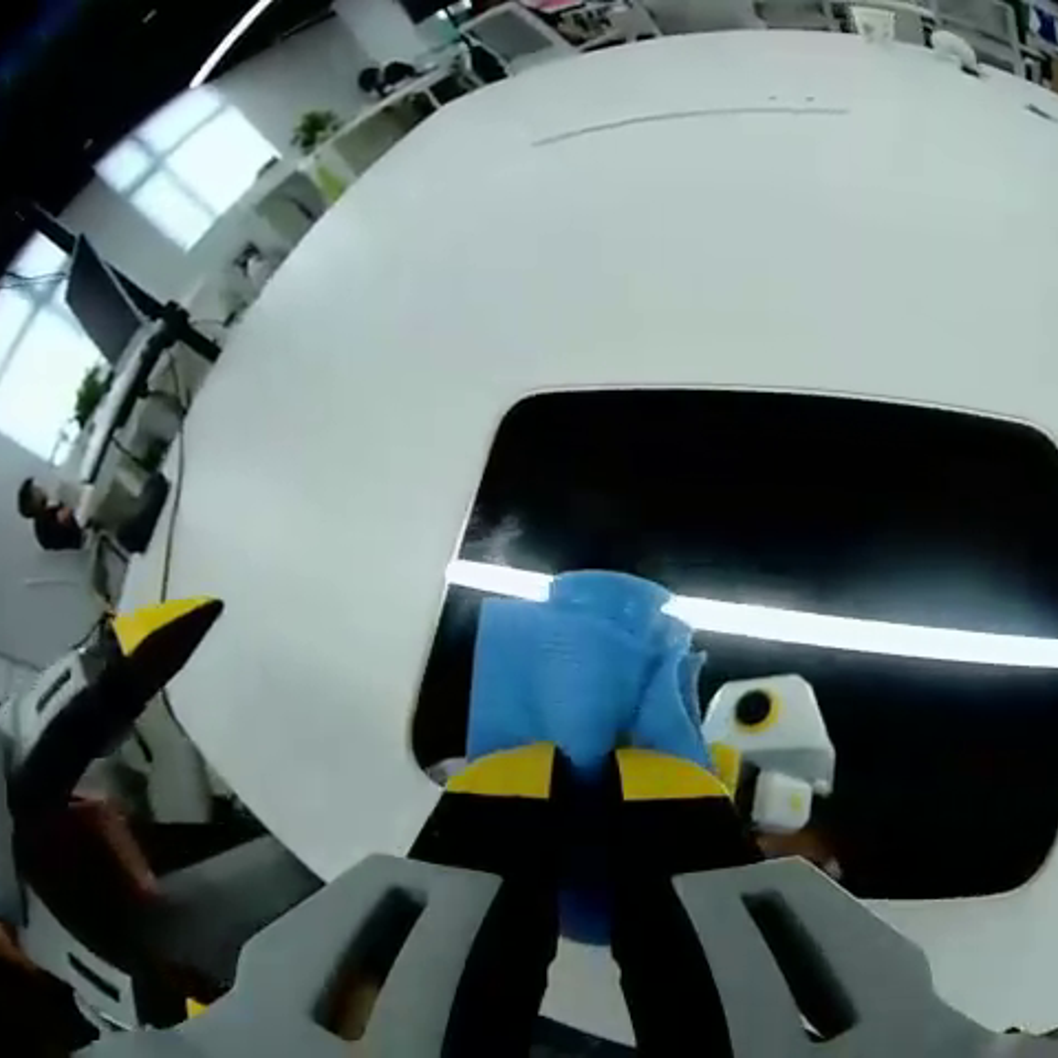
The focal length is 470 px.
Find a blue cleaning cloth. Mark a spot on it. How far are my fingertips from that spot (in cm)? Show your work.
Where the fingertips would meet: at (602, 728), depth: about 12.8 cm
Blue cleaning cloth: at (587, 671), depth: about 10.7 cm
Forward = object depth - fingertip depth = 10.7 - 12.8 = -2.1 cm
Right of the fingertips: about -0.6 cm
Down from the fingertips: about -2.4 cm
Straight-line distance = sqrt(forward^2 + right^2 + down^2) = sqrt((-2.1)^2 + (-0.6)^2 + (-2.4)^2) = 3.2 cm
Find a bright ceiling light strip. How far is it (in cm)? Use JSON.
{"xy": [759, 622], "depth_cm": 12.7}
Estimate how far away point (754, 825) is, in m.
0.105
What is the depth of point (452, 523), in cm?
19.1
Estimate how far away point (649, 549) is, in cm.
14.8
